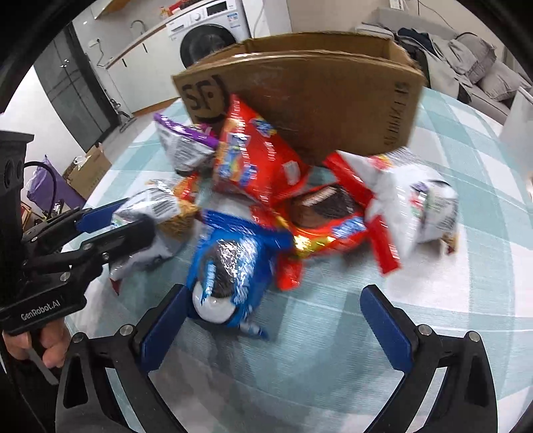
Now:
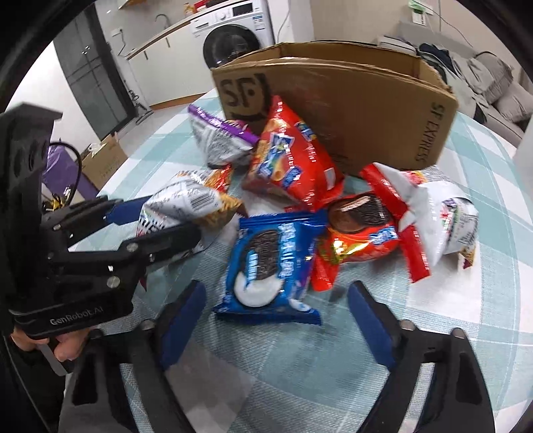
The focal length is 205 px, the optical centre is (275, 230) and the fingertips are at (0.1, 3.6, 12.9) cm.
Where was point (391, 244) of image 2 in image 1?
[359, 237]
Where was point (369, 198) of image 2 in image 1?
[334, 189]
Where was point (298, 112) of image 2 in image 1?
[258, 108]
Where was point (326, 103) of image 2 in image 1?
[285, 95]
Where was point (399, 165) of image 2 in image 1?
[366, 151]
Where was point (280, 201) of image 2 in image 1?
[246, 199]
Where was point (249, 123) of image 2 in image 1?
[212, 125]
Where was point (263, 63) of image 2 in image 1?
[218, 64]
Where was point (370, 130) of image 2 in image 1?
[330, 118]
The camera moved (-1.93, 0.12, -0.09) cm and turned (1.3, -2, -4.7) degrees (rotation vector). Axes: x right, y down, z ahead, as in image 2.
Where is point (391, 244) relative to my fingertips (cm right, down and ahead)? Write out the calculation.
Same point in image 1: (359, 237)
Lens distortion: too large to triangulate
Estimated depth ≈ 10.9 cm
Right of the camera ≈ 7.0 cm
Down from the camera ≈ 0.9 cm
Offset = (right, down, depth) - fingertips = (7.0, 0.9, 10.9) - (0.1, 3.6, 12.9) = (6.9, -2.7, -2.0) cm
Is that point where the fingertips would close? no
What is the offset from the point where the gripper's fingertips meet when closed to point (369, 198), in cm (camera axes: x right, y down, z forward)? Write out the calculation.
Same point in image 1: (334, 189)
Lens distortion: too large to triangulate
Estimated depth ≈ 12.8 cm
Right of the camera ≈ 6.4 cm
Down from the camera ≈ -2.1 cm
Offset = (right, down, depth) - fingertips = (6.4, -2.1, 12.8) - (0.1, 3.6, 12.9) = (6.3, -5.7, -0.1) cm
Is that point where the fingertips would close? no
